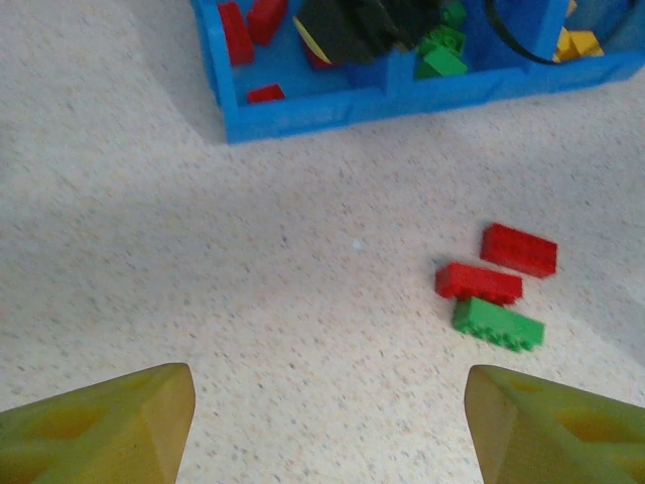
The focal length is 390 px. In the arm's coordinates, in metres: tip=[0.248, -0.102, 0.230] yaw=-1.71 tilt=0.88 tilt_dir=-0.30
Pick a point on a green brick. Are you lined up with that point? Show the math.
Green brick: at (478, 318)
Spot straight below the gripper: (275, 396)
Gap right in the image: about 0.154 m
Gap up in the image: about 0.059 m
Image right, in the arm's axes = (cos(yaw), sin(yaw)) = (cos(-1.71), sin(-1.71)) = (-0.139, -0.990)
Image up, in the arm's axes = (-sin(yaw), cos(yaw)) = (0.990, -0.139)
Move = gap right * image right + gap up * image up = 0.154 * (-0.139, -0.990) + 0.059 * (0.990, -0.139) = (0.037, -0.161) m
Goal = tip + move = (0.248, -0.102) + (0.037, -0.161) = (0.285, -0.263) m
Distance to move = sqrt(0.037^2 + (-0.161)^2) = 0.165 m
Lined up (within 0.02 m)? 0.165 >= 0.02, so no
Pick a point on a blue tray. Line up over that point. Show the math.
Blue tray: at (348, 95)
Spot straight below the gripper: (275, 396)
Gap right in the image: about 0.046 m
Gap up in the image: about 0.240 m
Image right, in the arm's axes = (cos(yaw), sin(yaw)) = (cos(-1.71), sin(-1.71)) = (-0.139, -0.990)
Image up, in the arm's axes = (-sin(yaw), cos(yaw)) = (0.990, -0.139)
Move = gap right * image right + gap up * image up = 0.046 * (-0.139, -0.990) + 0.240 * (0.990, -0.139) = (0.231, -0.079) m
Goal = tip + move = (0.248, -0.102) + (0.231, -0.079) = (0.479, -0.181) m
Distance to move = sqrt(0.231^2 + (-0.079)^2) = 0.244 m
Lined up before moving (within 0.02 m)? 0.244 >= 0.02, so no
